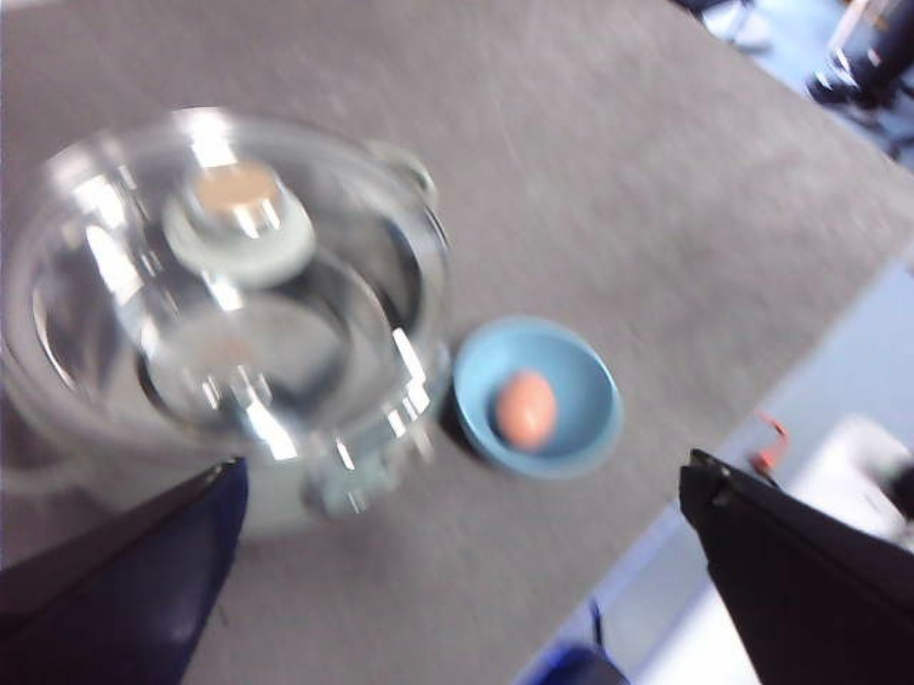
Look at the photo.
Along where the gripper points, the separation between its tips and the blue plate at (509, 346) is 33.7 cm.
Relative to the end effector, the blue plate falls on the right.
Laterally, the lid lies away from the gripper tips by 12.5 cm left.
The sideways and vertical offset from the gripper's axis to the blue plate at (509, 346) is 3.1 cm right and 9.9 cm down.
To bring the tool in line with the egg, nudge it right.
